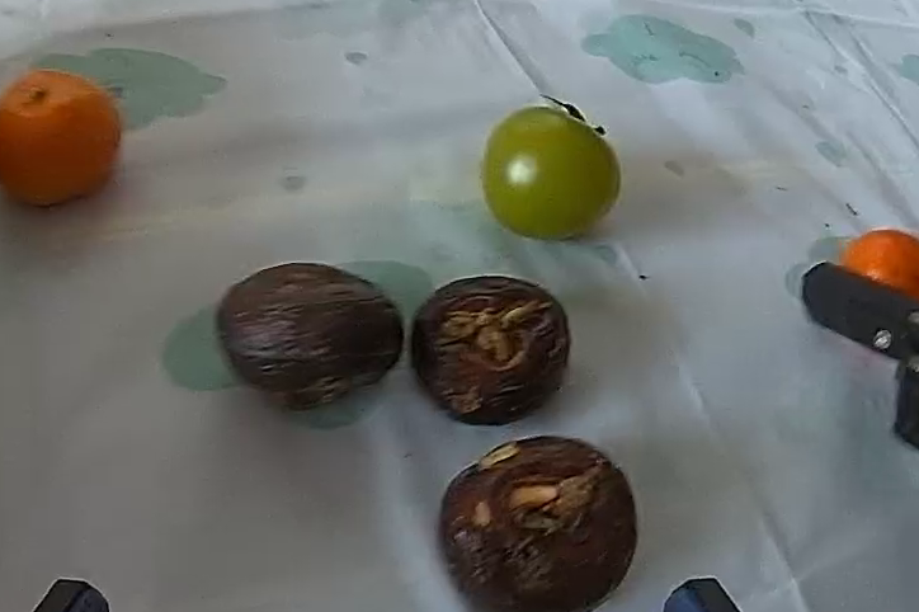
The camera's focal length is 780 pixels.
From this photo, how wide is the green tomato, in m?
~0.037 m
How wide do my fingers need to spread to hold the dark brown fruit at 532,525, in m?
~0.040 m
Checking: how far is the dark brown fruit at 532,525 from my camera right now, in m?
~0.147 m
